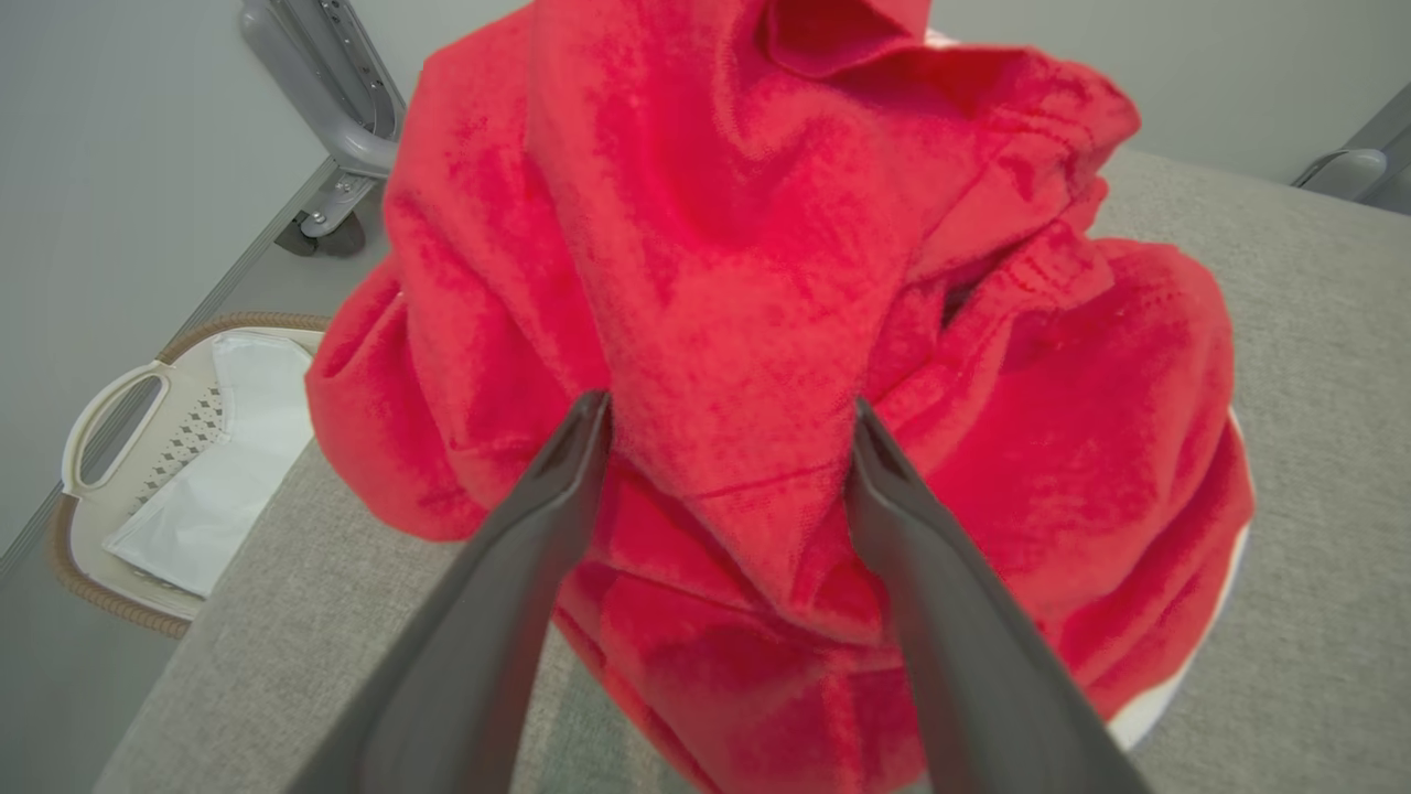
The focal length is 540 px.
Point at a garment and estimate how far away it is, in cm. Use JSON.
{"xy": [750, 277], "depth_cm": 9.2}
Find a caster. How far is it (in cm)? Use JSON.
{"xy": [343, 237], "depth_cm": 69.9}
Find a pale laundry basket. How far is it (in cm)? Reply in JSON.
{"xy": [143, 485], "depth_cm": 45.2}
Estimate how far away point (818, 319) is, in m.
0.09
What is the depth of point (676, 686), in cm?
9.5
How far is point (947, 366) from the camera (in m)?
0.11
